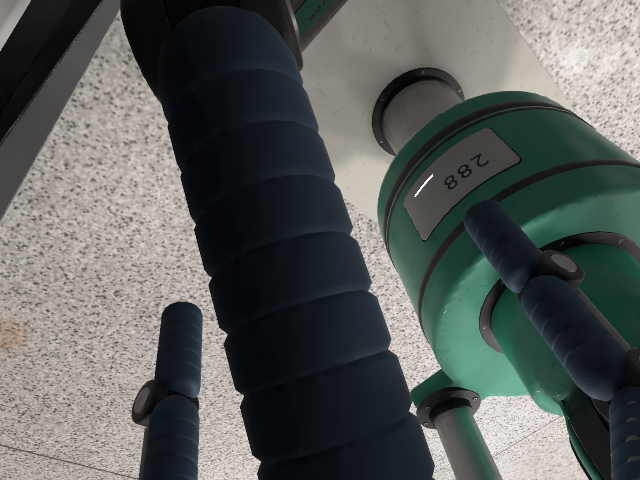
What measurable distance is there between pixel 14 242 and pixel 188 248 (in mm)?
477

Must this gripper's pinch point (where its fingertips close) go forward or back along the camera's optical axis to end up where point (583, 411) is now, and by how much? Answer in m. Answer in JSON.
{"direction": "forward", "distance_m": 0.270}

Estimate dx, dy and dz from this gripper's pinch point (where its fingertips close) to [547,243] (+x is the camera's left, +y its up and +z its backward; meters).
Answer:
(-0.241, -0.020, -0.342)

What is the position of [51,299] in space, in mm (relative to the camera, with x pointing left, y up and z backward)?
(839, -186, -1558)

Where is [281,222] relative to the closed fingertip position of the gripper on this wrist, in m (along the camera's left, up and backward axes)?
(-0.002, -0.015, 0.130)

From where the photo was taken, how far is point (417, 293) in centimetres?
62.2

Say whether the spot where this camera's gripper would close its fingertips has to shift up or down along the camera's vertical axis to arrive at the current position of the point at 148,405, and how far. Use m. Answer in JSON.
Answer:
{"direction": "down", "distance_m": 0.070}

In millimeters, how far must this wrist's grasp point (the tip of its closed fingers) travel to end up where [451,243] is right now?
412

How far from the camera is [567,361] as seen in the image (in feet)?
0.46

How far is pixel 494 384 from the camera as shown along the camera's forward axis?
2.175 feet

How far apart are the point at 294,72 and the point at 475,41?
1018mm

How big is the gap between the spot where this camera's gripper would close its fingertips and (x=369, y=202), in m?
0.98

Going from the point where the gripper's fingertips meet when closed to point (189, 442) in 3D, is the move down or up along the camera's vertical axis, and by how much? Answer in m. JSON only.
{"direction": "down", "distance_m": 0.079}

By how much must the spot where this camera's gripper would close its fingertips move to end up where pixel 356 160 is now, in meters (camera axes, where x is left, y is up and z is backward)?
(-0.084, 0.154, -0.896)

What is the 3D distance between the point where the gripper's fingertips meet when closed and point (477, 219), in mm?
65

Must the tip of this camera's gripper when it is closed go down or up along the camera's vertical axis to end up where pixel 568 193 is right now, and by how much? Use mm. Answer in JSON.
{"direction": "up", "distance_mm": 29}

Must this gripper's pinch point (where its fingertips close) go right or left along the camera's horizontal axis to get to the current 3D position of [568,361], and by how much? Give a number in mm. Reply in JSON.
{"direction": "right", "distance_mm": 75}

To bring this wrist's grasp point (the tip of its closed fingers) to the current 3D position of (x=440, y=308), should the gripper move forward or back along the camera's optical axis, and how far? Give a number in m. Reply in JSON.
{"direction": "forward", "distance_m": 0.382}

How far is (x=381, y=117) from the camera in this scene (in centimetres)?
100.2

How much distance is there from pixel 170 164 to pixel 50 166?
30.0cm
